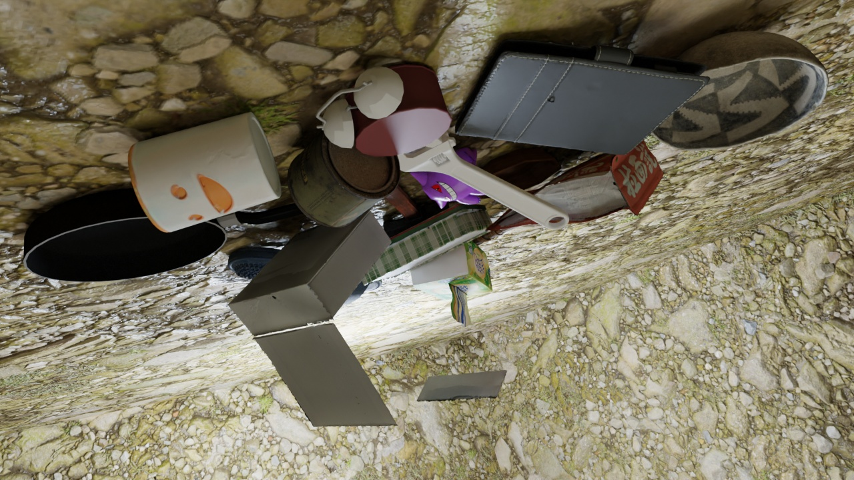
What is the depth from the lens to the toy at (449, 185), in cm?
77.1
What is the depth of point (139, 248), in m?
0.669
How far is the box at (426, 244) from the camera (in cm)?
94.5
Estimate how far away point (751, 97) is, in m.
0.634
